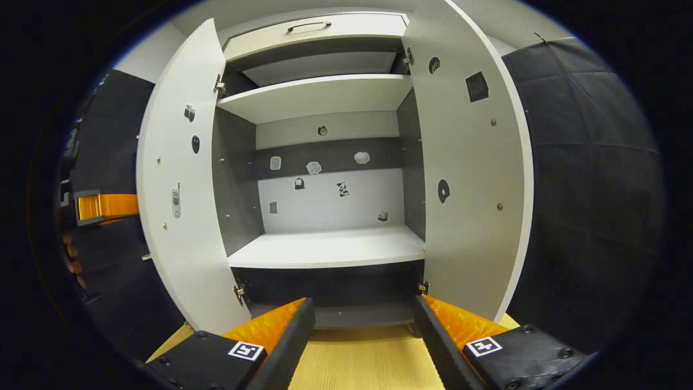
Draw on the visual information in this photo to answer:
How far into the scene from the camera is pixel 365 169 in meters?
0.636

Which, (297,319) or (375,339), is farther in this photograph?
(375,339)

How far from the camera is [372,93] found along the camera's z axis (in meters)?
0.470

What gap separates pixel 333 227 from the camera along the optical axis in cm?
65.8

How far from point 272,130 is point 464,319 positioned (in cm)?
71.3

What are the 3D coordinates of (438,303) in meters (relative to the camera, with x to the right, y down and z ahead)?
(0.063, 0.086, 0.114)

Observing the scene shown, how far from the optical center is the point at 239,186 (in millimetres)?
535

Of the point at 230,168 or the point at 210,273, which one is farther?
the point at 230,168

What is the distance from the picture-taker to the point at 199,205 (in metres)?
0.359

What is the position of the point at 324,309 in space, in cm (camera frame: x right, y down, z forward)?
(-6.7, 36.0, 48.7)

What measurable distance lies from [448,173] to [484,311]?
228mm

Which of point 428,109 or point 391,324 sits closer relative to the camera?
point 428,109

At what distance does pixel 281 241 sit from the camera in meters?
0.561

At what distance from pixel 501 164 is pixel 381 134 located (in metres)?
0.503

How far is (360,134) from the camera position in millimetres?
625

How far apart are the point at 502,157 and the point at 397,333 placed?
1.991 feet

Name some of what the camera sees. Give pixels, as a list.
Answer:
- wooden floor (359, 383)

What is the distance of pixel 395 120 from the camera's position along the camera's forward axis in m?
0.617
